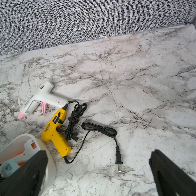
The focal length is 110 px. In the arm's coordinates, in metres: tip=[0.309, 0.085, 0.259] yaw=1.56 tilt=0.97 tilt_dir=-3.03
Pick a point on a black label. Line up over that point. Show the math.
Black label: at (55, 120)
Going straight down, the gripper lands at: (114, 158)
Gap right in the picture: about -0.185 m
Gap up in the picture: about 0.101 m
Picture right, in the arm's axes = (cos(yaw), sin(yaw)) = (cos(1.56), sin(1.56)) = (0.011, 1.000)
Picture up, in the arm's axes = (-sin(yaw), cos(yaw)) = (-1.000, 0.011)
Move = gap right * picture right + gap up * picture up = -0.185 * (0.011, 1.000) + 0.101 * (-1.000, 0.011) = (-0.103, -0.184) m
New position = tip + move = (0.309, 0.085) + (-0.103, -0.184) = (0.206, -0.099) m
Distance to move = sqrt((-0.103)^2 + (-0.184)^2) = 0.211 m
Lined up before the move (within 0.02 m)? 0.211 >= 0.02, so no
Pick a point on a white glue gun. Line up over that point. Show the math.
White glue gun: at (46, 99)
Going straight down, the gripper lands at: (114, 158)
Gap right in the picture: about -0.236 m
Gap up in the picture: about 0.176 m
Picture right, in the arm's axes = (cos(yaw), sin(yaw)) = (cos(1.56), sin(1.56)) = (0.011, 1.000)
Picture up, in the arm's axes = (-sin(yaw), cos(yaw)) = (-1.000, 0.011)
Move = gap right * picture right + gap up * picture up = -0.236 * (0.011, 1.000) + 0.176 * (-1.000, 0.011) = (-0.179, -0.234) m
New position = tip + move = (0.309, 0.085) + (-0.179, -0.234) = (0.130, -0.149) m
Distance to move = sqrt((-0.179)^2 + (-0.234)^2) = 0.295 m
Lined up before the move (within 0.02 m)? 0.295 >= 0.02, so no
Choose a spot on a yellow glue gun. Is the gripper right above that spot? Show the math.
Yellow glue gun: at (55, 135)
Going straight down, the gripper lands at: (114, 158)
Gap right in the picture: about -0.178 m
Gap up in the picture: about 0.058 m
Picture right, in the arm's axes = (cos(yaw), sin(yaw)) = (cos(1.56), sin(1.56)) = (0.011, 1.000)
Picture up, in the arm's axes = (-sin(yaw), cos(yaw)) = (-1.000, 0.011)
Move = gap right * picture right + gap up * picture up = -0.178 * (0.011, 1.000) + 0.058 * (-1.000, 0.011) = (-0.060, -0.177) m
New position = tip + move = (0.309, 0.085) + (-0.060, -0.177) = (0.249, -0.092) m
Distance to move = sqrt((-0.060)^2 + (-0.177)^2) = 0.187 m
Lined up (within 0.02 m)? 0.187 >= 0.02, so no
